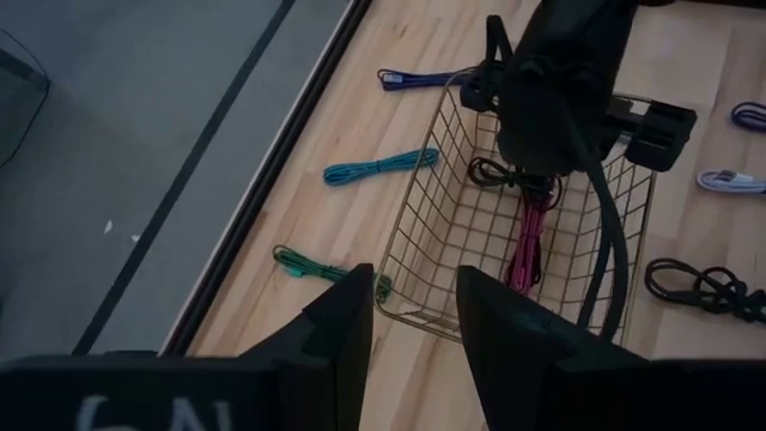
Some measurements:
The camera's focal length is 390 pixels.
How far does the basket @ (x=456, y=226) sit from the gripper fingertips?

16.0 in.

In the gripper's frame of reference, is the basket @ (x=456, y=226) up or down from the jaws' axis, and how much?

5.0 in down.

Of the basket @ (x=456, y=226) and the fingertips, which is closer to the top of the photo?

The basket @ (x=456, y=226).

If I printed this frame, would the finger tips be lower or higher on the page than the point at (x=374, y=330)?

Higher.

